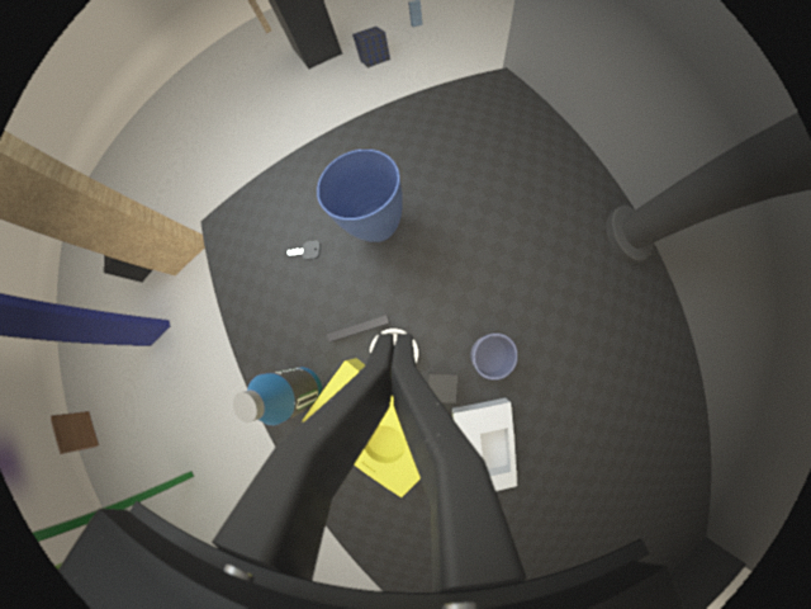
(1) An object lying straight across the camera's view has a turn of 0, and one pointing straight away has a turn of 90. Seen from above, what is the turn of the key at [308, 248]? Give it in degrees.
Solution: 1
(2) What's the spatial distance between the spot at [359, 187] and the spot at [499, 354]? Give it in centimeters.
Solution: 27.2
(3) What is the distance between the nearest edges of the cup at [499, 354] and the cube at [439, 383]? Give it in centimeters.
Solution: 2.1
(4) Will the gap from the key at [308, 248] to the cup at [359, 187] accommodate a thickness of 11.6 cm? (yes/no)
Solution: no
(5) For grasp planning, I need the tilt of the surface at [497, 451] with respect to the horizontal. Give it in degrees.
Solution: 0
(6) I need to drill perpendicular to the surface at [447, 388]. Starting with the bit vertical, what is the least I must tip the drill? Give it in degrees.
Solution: 0
